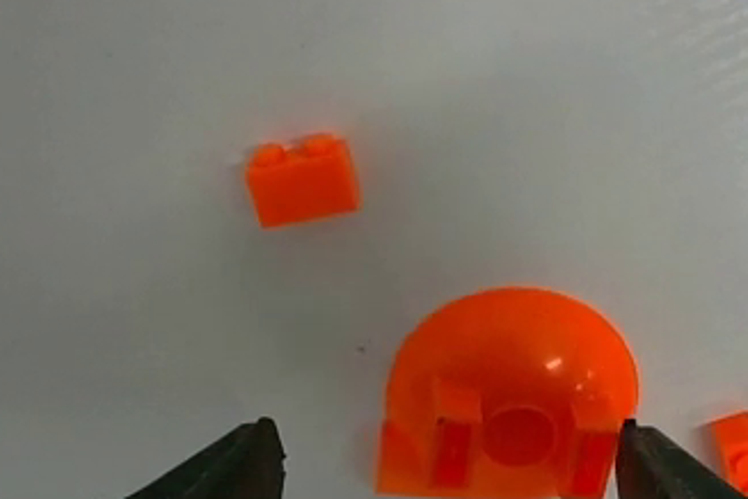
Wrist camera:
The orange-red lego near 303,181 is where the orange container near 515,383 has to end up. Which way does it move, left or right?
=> Left
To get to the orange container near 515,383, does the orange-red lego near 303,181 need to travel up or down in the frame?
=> Down
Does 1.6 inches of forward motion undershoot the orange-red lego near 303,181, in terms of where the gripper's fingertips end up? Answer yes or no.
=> No
